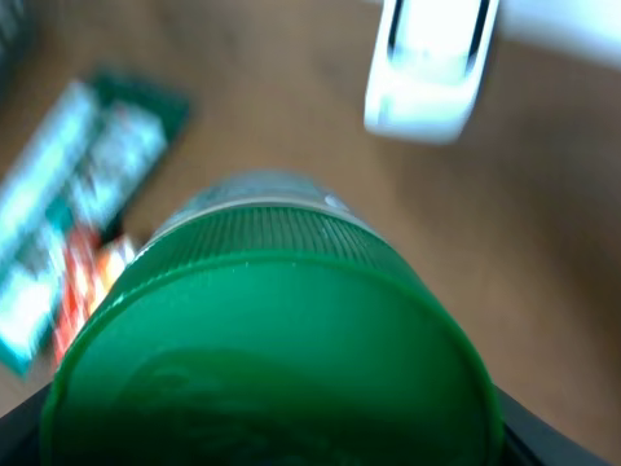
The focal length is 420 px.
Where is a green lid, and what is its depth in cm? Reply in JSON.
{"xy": [269, 351], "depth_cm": 6.1}
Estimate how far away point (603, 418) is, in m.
0.334
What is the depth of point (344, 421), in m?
0.062
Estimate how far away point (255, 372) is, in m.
0.061
